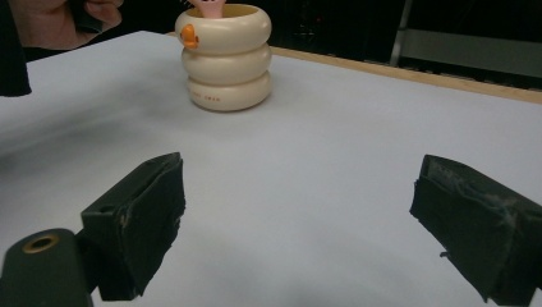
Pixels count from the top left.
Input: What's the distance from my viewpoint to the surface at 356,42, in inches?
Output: 66.2 in
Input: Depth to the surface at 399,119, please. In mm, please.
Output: 300 mm
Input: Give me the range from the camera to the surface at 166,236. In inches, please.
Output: 3.1 in
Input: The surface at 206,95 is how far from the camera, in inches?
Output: 12.0 in
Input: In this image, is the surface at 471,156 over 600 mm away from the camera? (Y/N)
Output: N
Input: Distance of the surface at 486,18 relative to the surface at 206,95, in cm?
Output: 161.3 cm
